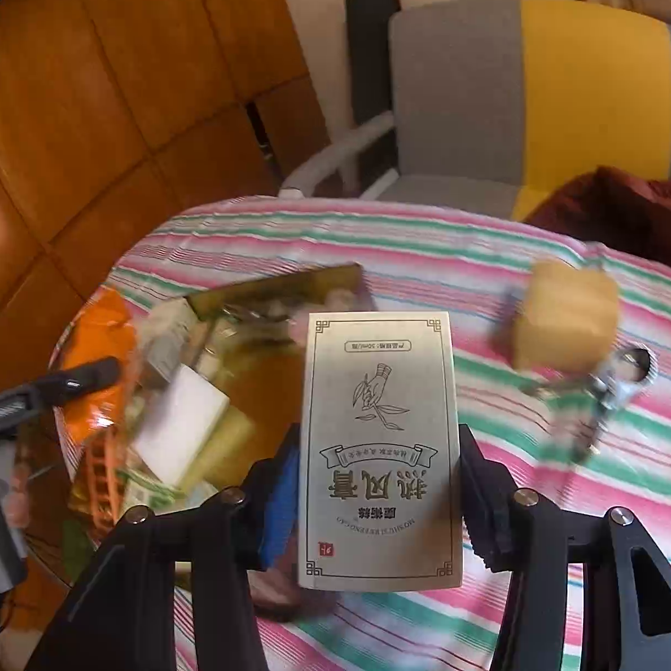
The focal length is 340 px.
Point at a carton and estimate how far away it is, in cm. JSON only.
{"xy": [380, 451], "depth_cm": 10.0}
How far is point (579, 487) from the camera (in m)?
0.181
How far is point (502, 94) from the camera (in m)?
0.617
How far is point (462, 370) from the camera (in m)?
0.257
